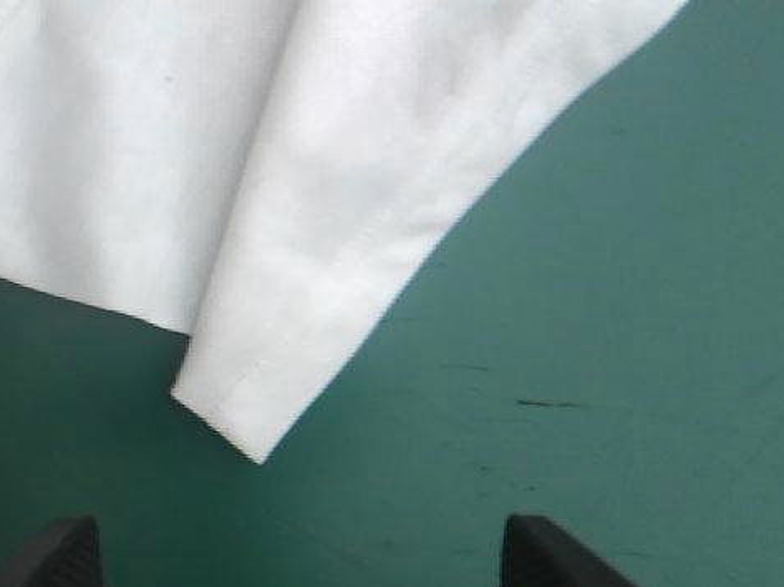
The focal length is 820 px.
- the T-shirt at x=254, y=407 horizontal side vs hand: left
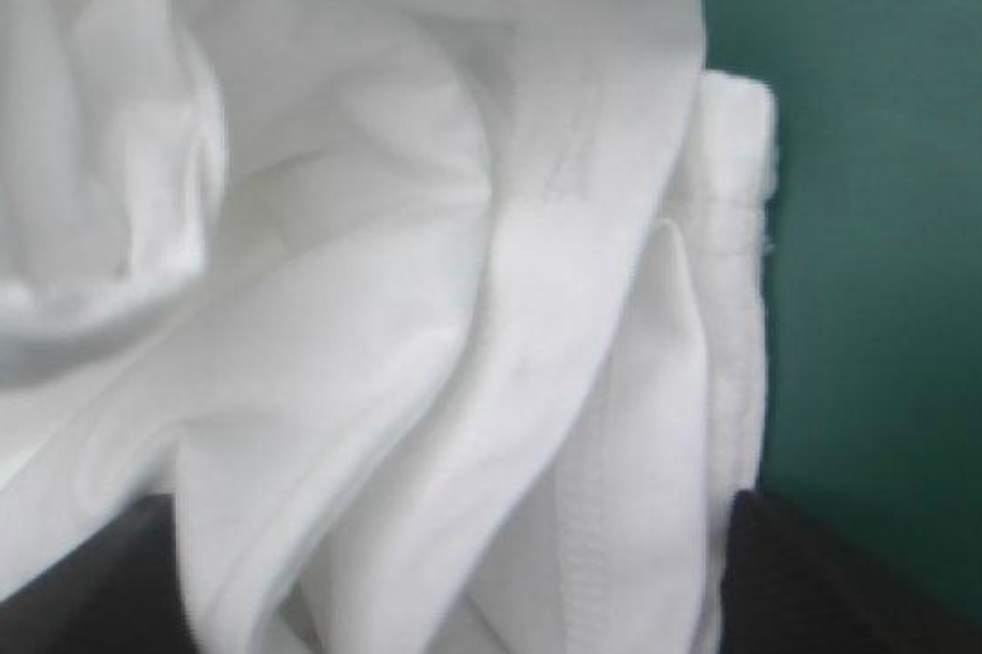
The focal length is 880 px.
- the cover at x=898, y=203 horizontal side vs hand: right
